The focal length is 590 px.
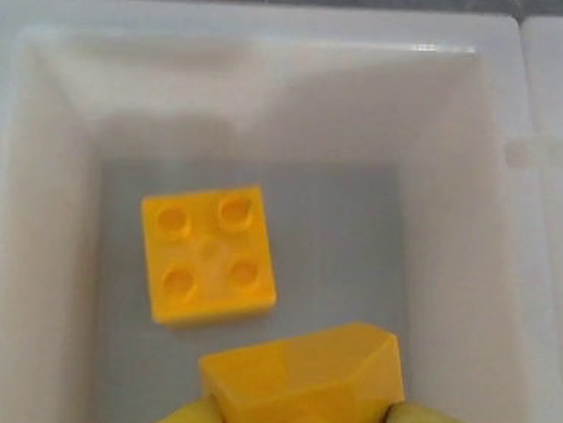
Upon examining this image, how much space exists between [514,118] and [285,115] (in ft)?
0.197

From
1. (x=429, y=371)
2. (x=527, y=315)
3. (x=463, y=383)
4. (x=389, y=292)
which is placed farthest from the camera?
(x=389, y=292)

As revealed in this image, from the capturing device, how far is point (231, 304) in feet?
0.493

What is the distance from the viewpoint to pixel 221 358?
98 millimetres

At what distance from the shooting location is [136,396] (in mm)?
180

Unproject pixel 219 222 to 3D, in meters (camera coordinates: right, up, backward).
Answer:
(-0.016, -0.003, -0.153)

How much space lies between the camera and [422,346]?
172 mm

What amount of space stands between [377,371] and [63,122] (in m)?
0.102

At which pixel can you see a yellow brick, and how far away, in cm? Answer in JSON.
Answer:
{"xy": [307, 414], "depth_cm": 7.8}

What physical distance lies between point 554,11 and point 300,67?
14.8 centimetres

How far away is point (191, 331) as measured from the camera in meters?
0.185

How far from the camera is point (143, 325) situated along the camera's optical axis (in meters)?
0.185

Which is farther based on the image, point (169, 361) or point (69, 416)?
point (169, 361)

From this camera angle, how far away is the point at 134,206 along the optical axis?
0.632ft

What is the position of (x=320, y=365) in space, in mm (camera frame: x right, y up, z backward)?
(6, -23, -88)

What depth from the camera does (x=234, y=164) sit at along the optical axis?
0.609 ft

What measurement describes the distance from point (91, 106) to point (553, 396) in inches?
5.03

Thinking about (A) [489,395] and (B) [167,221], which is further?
(B) [167,221]
